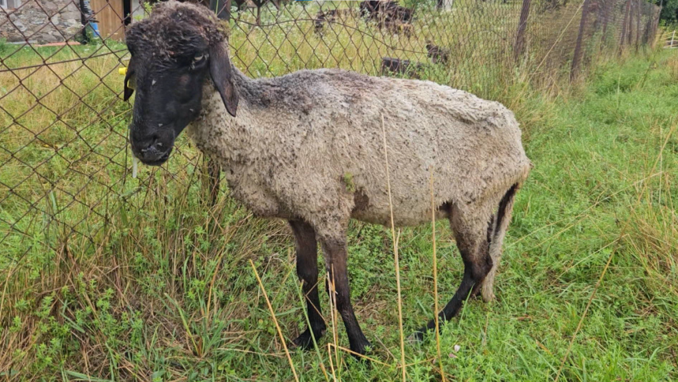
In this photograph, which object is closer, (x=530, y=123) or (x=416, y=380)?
(x=416, y=380)

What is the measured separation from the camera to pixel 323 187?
95.0 inches

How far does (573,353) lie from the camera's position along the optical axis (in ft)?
8.27

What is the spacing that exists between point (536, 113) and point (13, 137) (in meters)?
5.56

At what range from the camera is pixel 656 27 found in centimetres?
1978

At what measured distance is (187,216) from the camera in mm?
2965

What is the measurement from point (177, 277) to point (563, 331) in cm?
228

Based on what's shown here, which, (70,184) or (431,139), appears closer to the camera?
(431,139)

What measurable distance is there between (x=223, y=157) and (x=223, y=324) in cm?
91

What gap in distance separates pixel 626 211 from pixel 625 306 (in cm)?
83

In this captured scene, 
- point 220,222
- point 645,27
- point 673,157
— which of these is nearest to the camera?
point 220,222

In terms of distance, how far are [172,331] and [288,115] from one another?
134cm

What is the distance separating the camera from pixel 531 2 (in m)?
6.31

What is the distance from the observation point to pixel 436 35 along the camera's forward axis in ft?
19.7

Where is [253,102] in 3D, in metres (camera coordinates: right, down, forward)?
(-0.42, -0.44, 2.38)

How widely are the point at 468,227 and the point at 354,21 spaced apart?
439cm

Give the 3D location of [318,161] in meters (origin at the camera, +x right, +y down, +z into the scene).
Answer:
(-0.10, -0.15, 2.42)

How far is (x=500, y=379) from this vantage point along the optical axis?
7.80ft

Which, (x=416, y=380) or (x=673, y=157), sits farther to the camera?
(x=673, y=157)

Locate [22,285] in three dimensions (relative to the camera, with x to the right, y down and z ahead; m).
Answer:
(-1.62, 0.48, 2.44)

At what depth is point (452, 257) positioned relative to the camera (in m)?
3.77

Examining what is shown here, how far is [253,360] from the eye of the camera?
2623mm

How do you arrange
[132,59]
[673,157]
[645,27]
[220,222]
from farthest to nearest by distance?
[645,27] → [673,157] → [220,222] → [132,59]
